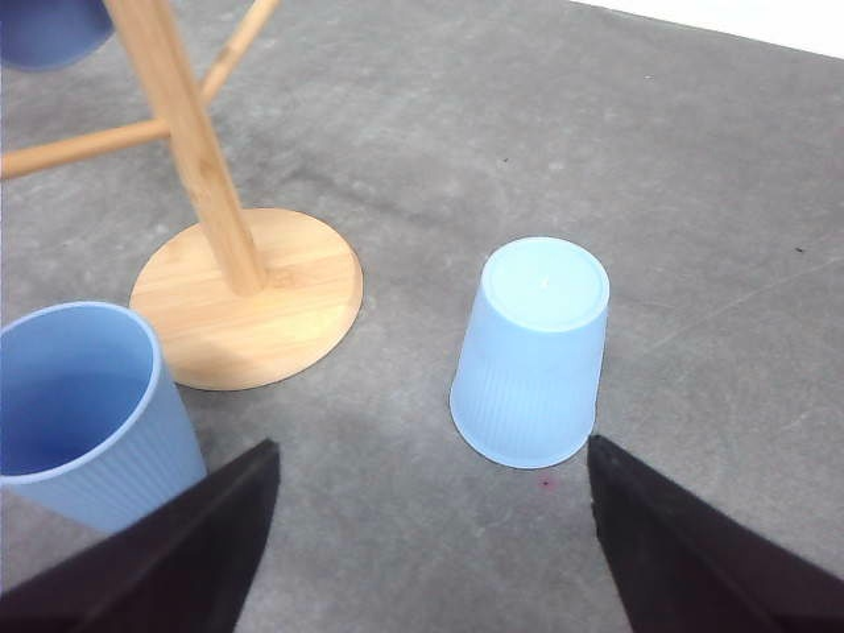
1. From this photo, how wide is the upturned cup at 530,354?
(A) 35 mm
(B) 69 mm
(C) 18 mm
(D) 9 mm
(B)
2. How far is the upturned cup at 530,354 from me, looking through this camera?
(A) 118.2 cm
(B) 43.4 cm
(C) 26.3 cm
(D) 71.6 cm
(C)
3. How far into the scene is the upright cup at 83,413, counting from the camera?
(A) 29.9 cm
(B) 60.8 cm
(A)
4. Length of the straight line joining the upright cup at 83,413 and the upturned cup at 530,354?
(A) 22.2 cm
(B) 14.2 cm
(A)
